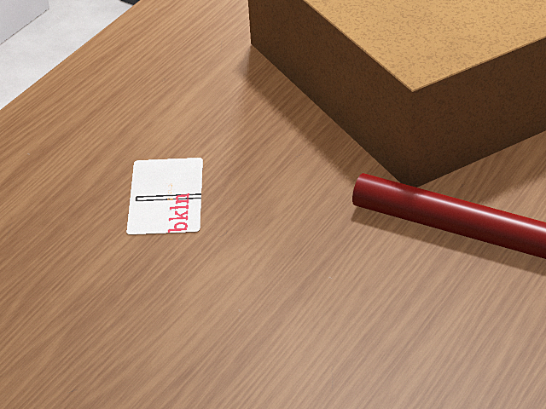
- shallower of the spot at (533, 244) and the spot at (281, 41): The spot at (533, 244)
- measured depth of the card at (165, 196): 0.98 metres
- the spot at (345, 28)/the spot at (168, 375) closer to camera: The spot at (168, 375)
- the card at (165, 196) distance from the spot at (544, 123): 0.30 metres
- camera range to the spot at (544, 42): 0.96 metres
